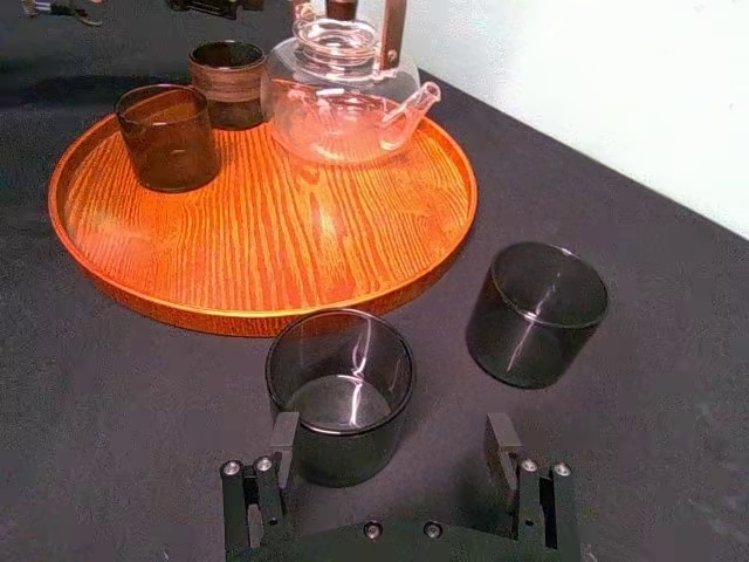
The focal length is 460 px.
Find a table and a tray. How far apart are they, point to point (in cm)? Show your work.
Table: at (657, 445), depth ~ 24.9 cm
Tray: at (256, 247), depth ~ 32.7 cm
Gap across the image ~ 26.4 cm
Depth gap = 32.7 - 24.9 = 7.8 cm
Straight-line distance = sqrt(gap across the image**2 + depth gap**2) = sqrt(26.4**2 + 7.8**2) = 27.5 cm
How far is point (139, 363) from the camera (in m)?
0.257
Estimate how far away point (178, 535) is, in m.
0.200
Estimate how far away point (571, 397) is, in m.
0.266
